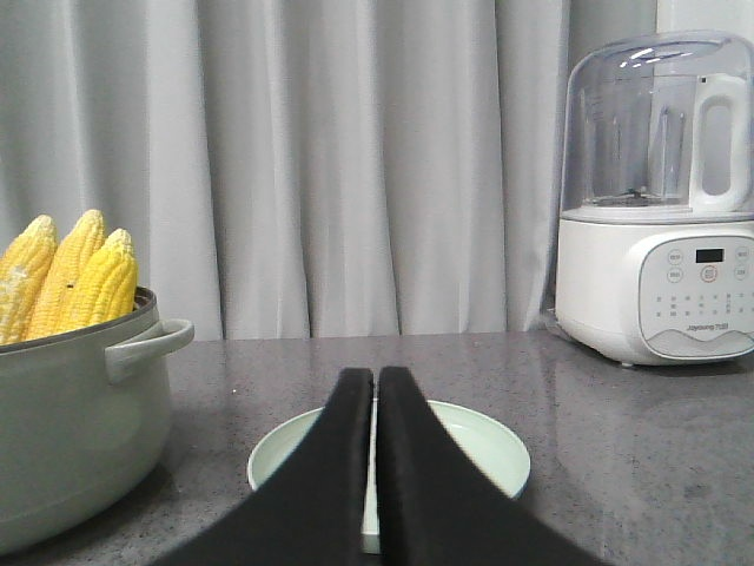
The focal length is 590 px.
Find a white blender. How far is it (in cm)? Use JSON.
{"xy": [655, 288], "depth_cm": 62.1}
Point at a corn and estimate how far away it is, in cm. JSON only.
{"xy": [85, 238], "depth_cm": 50.1}
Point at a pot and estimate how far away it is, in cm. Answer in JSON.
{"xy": [85, 394], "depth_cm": 36.2}
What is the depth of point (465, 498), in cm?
7.4
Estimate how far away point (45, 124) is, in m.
0.804
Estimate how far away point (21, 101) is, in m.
0.796
